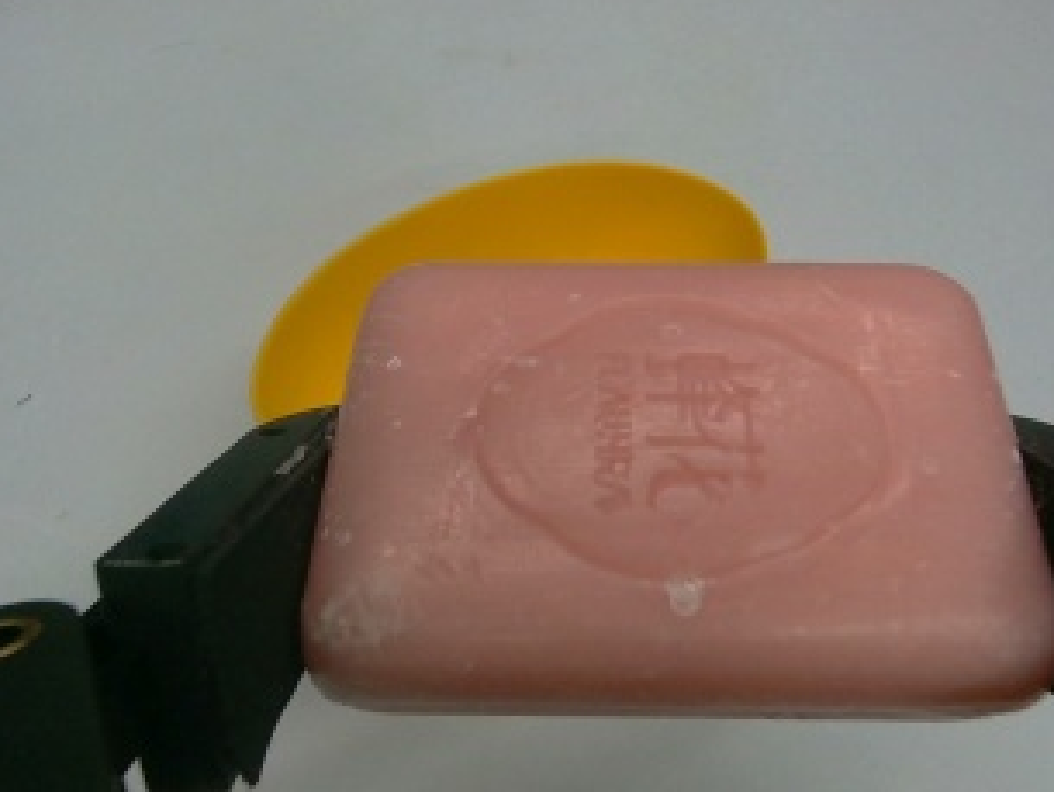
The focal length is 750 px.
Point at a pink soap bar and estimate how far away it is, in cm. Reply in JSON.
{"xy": [679, 506], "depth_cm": 7.5}
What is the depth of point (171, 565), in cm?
6.1
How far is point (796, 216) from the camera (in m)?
0.271
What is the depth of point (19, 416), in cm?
21.1
